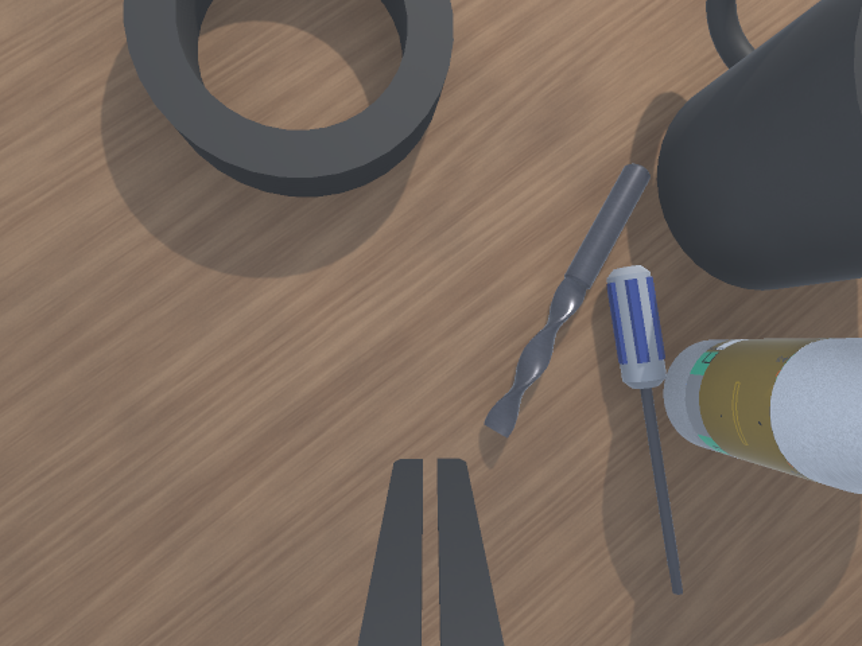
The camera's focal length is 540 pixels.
Is the screwdriver @ (644, 374) inside 180 mm of the manipulator's finger tips? True or false?
True
Left or right of the gripper: the bottle?
right
Would a 200 mm advance of the TCP along its approach vector fall short of the roll of tape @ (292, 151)? True or false?
False
